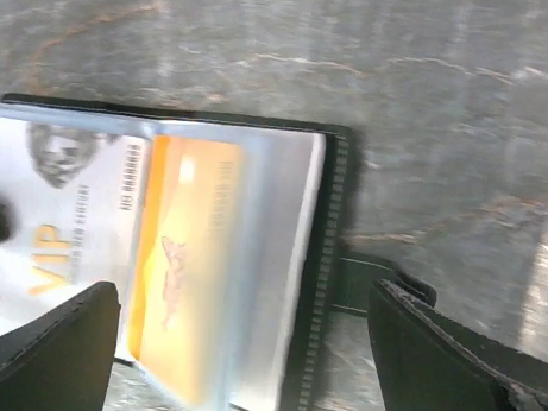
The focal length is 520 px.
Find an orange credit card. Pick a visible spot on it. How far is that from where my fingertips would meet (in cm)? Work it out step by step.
Where the fingertips would meet: pixel (243, 292), depth ≈ 14.9 cm
Orange credit card: pixel (195, 171), depth ≈ 17.5 cm
Forward = object depth − fingertip depth = 17.5 − 14.9 = 2.6 cm
Right of the fingertips ≈ -1.6 cm
Down from the fingertips ≈ -3.8 cm
Distance = √(forward² + right² + down²) = √(2.6² + (-1.6)² + (-3.8)²) = 4.9 cm
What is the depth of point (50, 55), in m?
0.215
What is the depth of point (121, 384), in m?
0.216
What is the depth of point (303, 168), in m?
0.168
